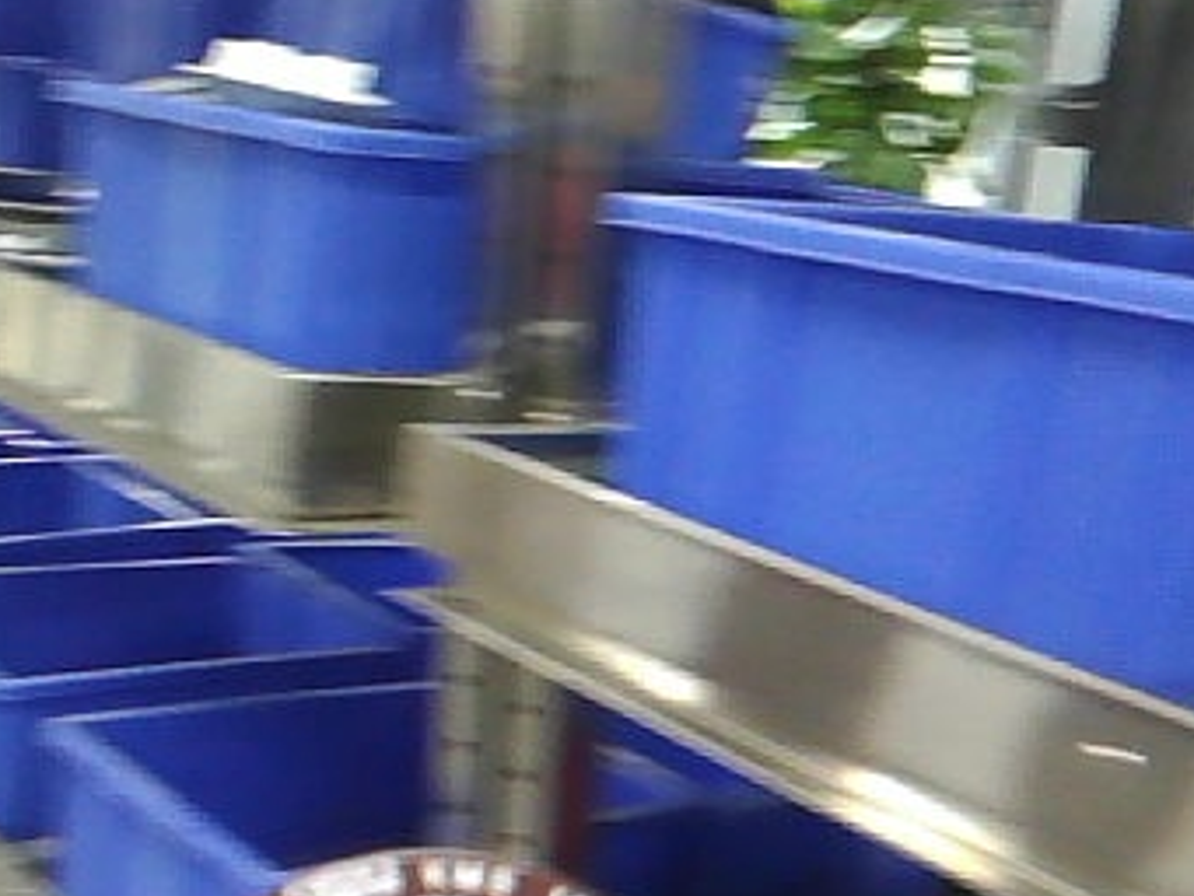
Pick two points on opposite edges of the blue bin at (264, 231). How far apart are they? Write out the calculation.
Physical size ≈ 16.3 cm
Opposite edges: (247, 346), (282, 118)
Size in pixels = sqrt((282 - 247)^2 + (346 - 118)^2) = 231 px
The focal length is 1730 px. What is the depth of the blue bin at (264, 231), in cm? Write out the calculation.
Distance from the camera = focal length * physical size / size in pixels = 1730 * 16.3 / 231 = 122.1 cm
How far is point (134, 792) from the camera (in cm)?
147.9
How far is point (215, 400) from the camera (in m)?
1.252
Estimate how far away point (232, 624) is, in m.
2.102
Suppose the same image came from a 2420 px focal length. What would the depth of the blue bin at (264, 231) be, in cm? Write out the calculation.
Distance from the camera = focal length * physical size / size in pixels = 2420 * 16.3 / 231 = 170.8 cm
